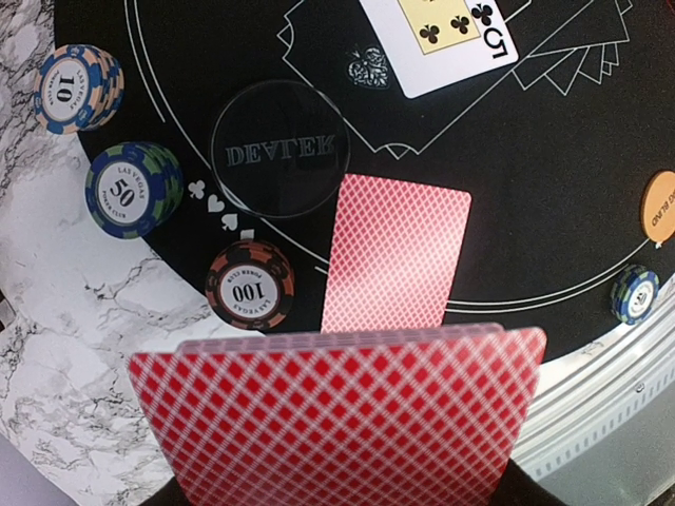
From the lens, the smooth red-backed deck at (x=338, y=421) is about 0.05 metres away.
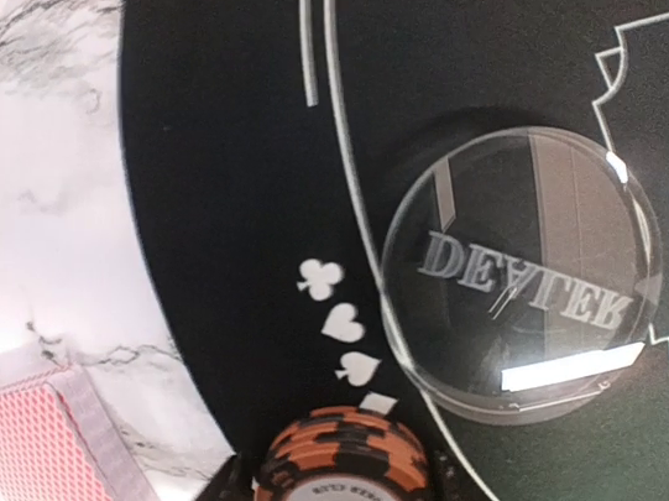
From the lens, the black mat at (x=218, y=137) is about 0.08 metres away.
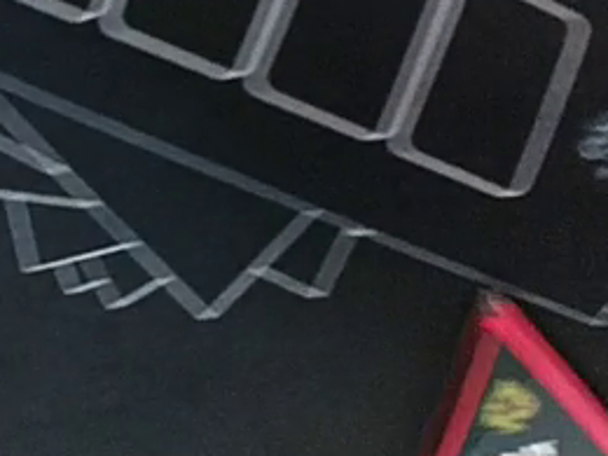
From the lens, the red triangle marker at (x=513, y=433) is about 0.19 metres away.
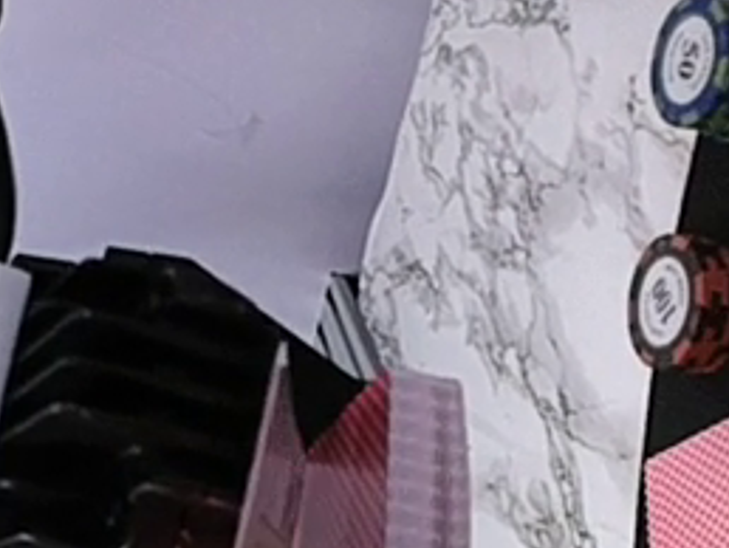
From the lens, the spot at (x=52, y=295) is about 0.11 metres away.
